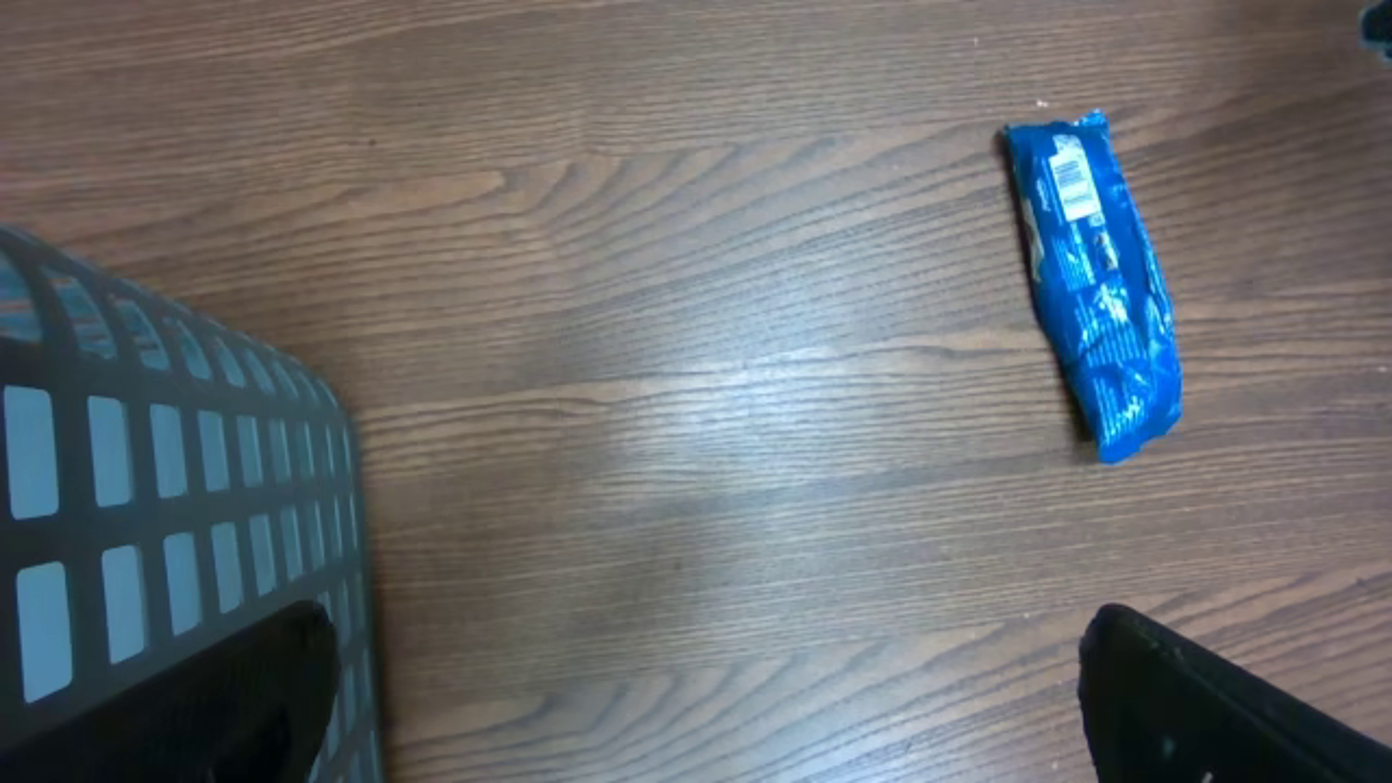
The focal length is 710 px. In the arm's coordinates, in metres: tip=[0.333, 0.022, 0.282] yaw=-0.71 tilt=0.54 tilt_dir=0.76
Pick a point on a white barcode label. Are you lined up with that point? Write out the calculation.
White barcode label: pixel (1071, 170)
Where the gripper would land: (663, 498)
Offset right in the picture ≈ 0.218 m
Offset up in the picture ≈ 0.181 m
Picture right, in the arm's axes = (cos(yaw), sin(yaw)) = (cos(-0.71), sin(-0.71)) = (0.758, -0.652)
Picture up, in the arm's axes = (-sin(yaw), cos(yaw)) = (0.652, 0.758)
Move = offset right × picture right + offset up × picture up = 0.218 × (0.758, -0.652) + 0.181 × (0.652, 0.758) = (0.283, -0.005) m
New position = tip + move = (0.333, 0.022) + (0.283, -0.005) = (0.616, 0.017) m
Distance to move = √(0.283² + (-0.005)²) = 0.283 m
Lined up (within 0.02 m)? 0.283 ≥ 0.02, so no
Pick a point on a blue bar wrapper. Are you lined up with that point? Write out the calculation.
Blue bar wrapper: pixel (1103, 307)
Where the gripper would land: (663, 498)
Offset right in the picture ≈ 0.233 m
Offset up in the picture ≈ 0.104 m
Picture right, in the arm's axes = (cos(yaw), sin(yaw)) = (cos(-0.71), sin(-0.71)) = (0.758, -0.652)
Picture up, in the arm's axes = (-sin(yaw), cos(yaw)) = (0.652, 0.758)
Move = offset right × picture right + offset up × picture up = 0.233 × (0.758, -0.652) + 0.104 × (0.652, 0.758) = (0.244, -0.073) m
New position = tip + move = (0.333, 0.022) + (0.244, -0.073) = (0.577, -0.051) m
Distance to move = √(0.244² + (-0.073)²) = 0.255 m
Lined up (within 0.02 m)? 0.255 ≥ 0.02, so no
